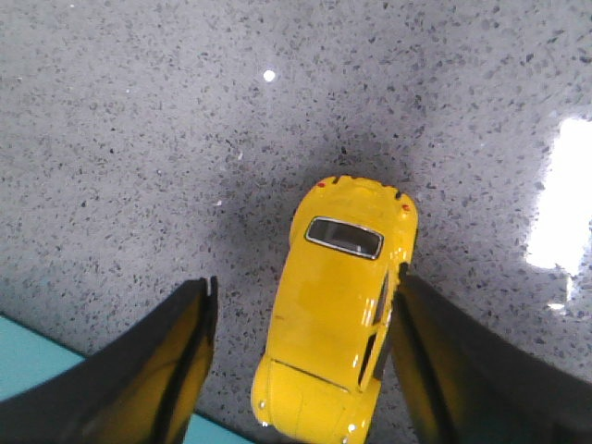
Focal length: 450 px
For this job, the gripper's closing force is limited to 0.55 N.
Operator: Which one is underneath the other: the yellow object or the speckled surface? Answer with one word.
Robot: Surface
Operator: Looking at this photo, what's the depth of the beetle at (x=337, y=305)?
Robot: 15.2 centimetres.
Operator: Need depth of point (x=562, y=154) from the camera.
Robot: 16.6 centimetres.
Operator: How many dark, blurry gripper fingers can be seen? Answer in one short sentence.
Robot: There are two gripper fingers in view.
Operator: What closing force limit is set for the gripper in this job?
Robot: 0.55 N
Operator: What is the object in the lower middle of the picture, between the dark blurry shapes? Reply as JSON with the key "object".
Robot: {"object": "toy car"}
